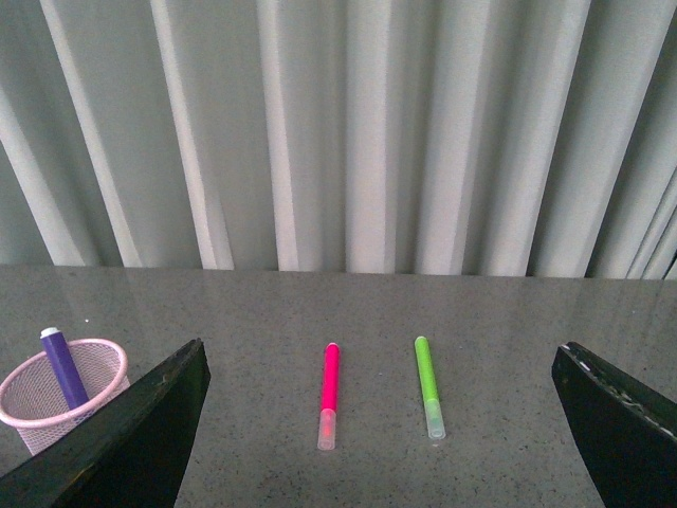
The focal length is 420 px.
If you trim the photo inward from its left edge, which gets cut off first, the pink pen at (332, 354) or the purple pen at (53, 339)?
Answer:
The purple pen.
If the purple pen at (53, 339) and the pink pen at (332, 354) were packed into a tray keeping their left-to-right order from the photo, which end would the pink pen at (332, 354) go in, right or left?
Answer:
Right.
